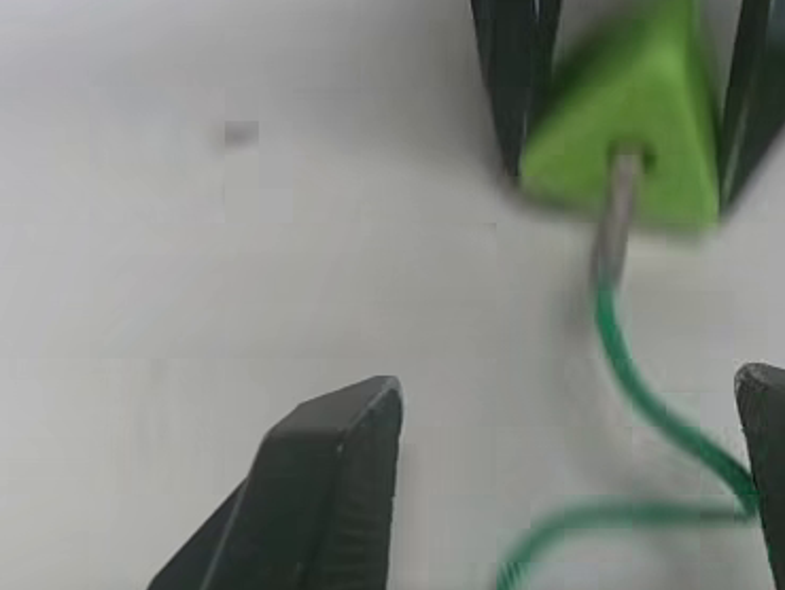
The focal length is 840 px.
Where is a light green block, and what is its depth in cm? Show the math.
Location: (622, 115)
Edge pixels: (548, 96), (716, 96)
Span in the image = 716 − 548 = 168 px
Actual span ≈ 2.6 cm
Depth = focal length × actual span ÷ span in the image = 840 × 2.6 ÷ 168 = 13.0 cm
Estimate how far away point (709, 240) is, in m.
0.135
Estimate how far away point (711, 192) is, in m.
0.125
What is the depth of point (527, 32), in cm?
11.9
